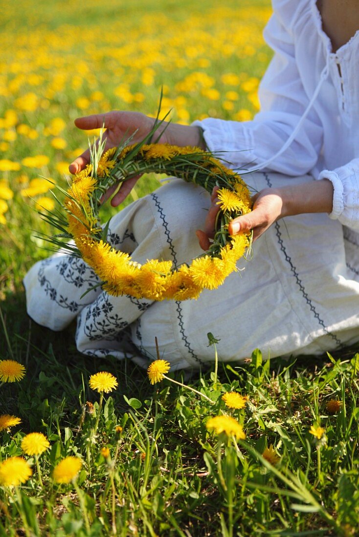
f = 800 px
The dandelion wreath near (155,269) and the white drawstring cord near (299,123) differ in depth, and the closer of them is the dandelion wreath.
The dandelion wreath near (155,269) is roughly 0.246 m across.
Measured in 3D, the distance from the white drawstring cord near (299,123) to the dandelion wreath near (155,269) is 0.364 m.
